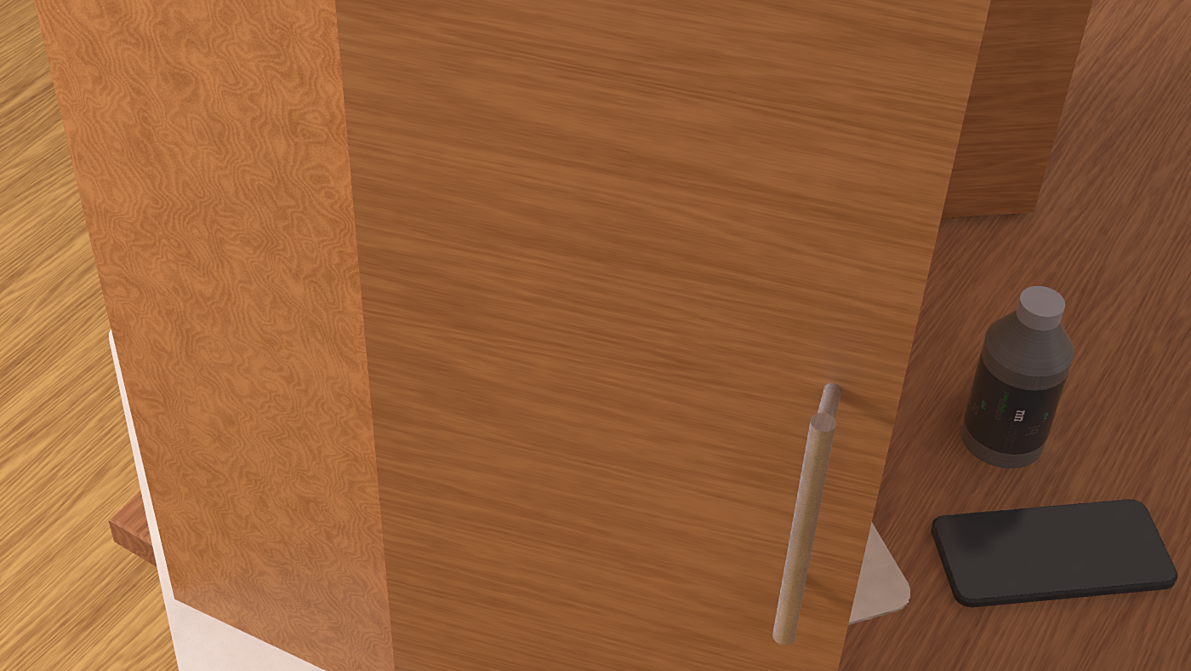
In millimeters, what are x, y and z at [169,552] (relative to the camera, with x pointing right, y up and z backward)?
(-267, -136, -1064)

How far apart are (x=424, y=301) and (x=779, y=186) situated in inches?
7.46

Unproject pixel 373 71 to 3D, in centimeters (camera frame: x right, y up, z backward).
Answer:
(-9.1, 10.9, -69.7)

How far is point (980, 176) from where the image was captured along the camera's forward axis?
1369 mm

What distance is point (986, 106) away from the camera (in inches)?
51.90

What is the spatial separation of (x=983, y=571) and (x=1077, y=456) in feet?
0.466

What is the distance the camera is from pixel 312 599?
101.6 cm

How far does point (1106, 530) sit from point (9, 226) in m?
1.945

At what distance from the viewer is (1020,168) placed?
1368 millimetres

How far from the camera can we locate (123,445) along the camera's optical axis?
2.304 m

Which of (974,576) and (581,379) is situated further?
(974,576)

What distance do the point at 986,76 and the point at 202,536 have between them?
26.77 inches

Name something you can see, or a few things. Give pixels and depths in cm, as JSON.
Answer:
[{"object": "phone", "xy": [1052, 553], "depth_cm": 114.5}]

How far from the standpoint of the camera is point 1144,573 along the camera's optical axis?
1.135 meters

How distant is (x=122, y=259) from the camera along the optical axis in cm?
88.3

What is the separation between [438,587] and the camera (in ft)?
3.061

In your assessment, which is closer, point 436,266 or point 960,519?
point 436,266

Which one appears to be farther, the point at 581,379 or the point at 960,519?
the point at 960,519
